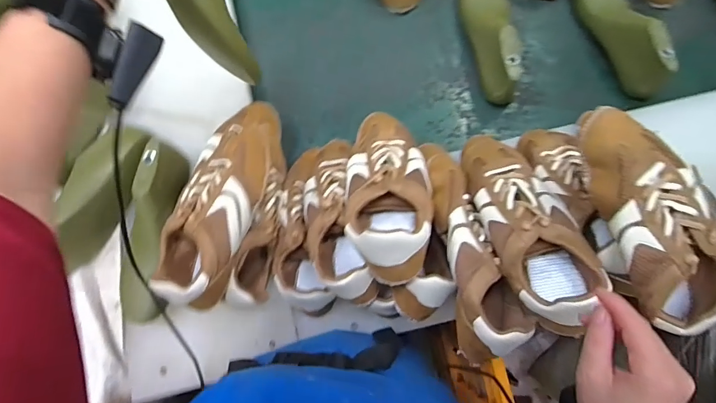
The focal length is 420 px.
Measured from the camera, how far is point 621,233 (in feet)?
1.323

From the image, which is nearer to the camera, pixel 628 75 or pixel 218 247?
pixel 218 247

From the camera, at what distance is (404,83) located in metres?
0.696

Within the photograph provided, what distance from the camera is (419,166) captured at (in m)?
0.505

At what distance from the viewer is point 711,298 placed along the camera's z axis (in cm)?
43.4

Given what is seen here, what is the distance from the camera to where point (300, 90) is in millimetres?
704

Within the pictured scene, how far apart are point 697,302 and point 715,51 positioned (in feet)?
2.073

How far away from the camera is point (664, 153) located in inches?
15.93

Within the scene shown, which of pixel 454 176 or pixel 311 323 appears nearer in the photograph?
pixel 454 176

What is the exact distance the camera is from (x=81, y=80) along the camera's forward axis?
31.1cm

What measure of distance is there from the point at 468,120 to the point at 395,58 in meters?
0.164

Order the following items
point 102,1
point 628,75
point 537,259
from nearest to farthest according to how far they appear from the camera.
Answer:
point 102,1 → point 537,259 → point 628,75

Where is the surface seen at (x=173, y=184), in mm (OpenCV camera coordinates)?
(-267, -25, 597)

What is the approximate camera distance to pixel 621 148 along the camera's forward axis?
393 millimetres

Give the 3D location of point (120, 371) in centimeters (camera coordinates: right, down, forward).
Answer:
(-33.0, 23.6, 56.6)

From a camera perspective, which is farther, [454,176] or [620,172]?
[454,176]

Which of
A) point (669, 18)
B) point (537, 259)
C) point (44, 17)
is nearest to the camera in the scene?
point (44, 17)

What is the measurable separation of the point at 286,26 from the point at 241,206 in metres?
0.397

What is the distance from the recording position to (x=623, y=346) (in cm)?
30.8

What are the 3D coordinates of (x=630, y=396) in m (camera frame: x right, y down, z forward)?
(0.186, 0.133, 0.288)

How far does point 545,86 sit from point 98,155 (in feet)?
2.396

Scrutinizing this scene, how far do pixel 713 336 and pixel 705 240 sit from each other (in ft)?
0.446

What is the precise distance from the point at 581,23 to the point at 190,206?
2.367 feet
